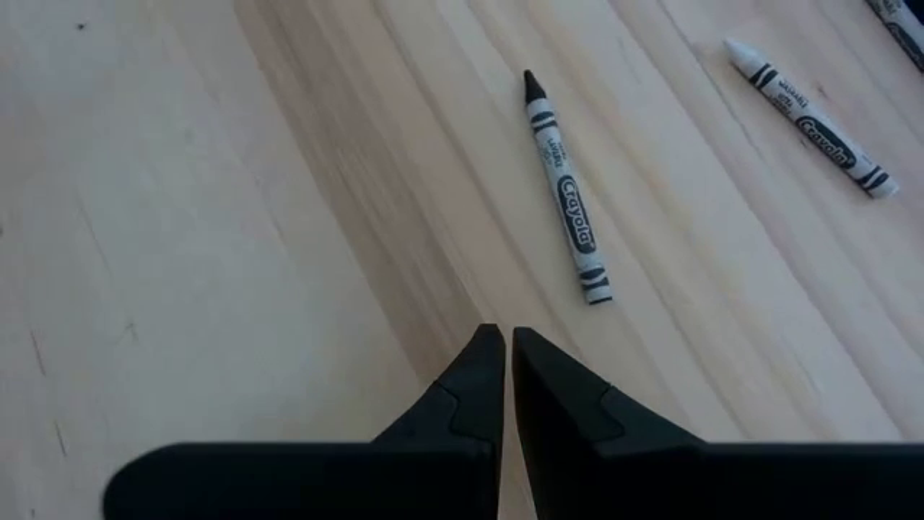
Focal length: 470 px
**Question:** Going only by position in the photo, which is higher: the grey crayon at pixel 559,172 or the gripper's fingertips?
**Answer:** The grey crayon at pixel 559,172.

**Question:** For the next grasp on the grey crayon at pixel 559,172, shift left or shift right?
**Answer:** Right.

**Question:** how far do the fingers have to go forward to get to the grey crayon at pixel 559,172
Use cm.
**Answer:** 7.5 cm.

